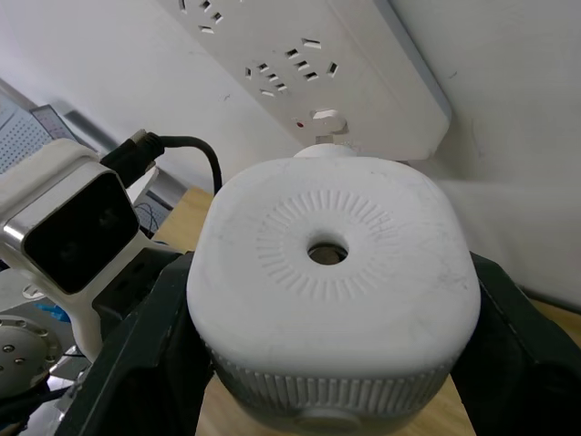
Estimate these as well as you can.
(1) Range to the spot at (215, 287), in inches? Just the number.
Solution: 2.6
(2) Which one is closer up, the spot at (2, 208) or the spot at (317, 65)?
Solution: spot at (2, 208)
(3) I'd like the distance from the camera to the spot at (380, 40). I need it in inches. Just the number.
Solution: 5.3
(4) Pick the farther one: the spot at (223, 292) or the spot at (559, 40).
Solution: spot at (559, 40)
